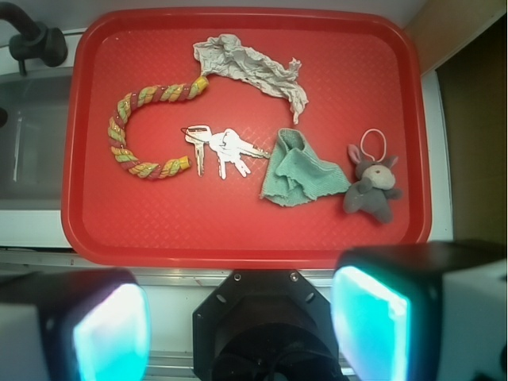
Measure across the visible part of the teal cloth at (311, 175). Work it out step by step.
Real size ≈ 9.0 cm
Opposite edges: (269, 162), (348, 187)
Size in the image = √((348 − 269)² + (187 − 162)²) = 83 px
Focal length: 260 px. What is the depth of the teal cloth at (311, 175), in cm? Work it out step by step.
Distance = focal length × real size ÷ size in the image = 260 × 9.0 ÷ 83 = 28.2 cm
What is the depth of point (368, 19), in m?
0.302
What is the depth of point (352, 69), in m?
0.307
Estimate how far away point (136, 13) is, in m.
0.302
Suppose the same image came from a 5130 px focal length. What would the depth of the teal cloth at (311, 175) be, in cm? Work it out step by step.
Distance = focal length × real size ÷ size in the image = 5130 × 9.0 ÷ 83 = 556.3 cm
